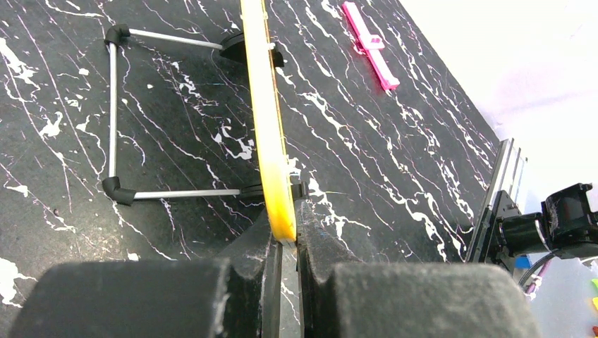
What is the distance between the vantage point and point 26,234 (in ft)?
0.617

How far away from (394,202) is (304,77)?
0.643ft

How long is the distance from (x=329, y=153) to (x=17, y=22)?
0.296m

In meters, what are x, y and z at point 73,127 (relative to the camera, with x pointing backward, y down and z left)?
(-0.222, -0.033, 0.162)

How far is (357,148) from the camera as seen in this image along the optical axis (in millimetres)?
388

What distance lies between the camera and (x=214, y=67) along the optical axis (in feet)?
1.017

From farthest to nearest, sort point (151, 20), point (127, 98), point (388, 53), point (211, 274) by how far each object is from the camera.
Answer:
point (388, 53) → point (151, 20) → point (127, 98) → point (211, 274)

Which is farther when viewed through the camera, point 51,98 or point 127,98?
point 127,98

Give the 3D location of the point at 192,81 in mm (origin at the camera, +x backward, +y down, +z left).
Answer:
(-290, -86, 97)

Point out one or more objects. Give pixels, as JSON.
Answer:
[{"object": "wire stand", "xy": [113, 115]}]

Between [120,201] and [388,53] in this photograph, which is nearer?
[120,201]

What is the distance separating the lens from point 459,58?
641mm

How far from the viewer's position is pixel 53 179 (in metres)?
0.205

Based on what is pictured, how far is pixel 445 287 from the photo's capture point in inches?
1.26

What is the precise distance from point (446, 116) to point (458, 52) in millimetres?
193

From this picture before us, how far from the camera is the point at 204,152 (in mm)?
272

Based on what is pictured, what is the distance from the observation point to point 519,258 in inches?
19.75

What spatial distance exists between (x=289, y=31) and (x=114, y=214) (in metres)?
0.302
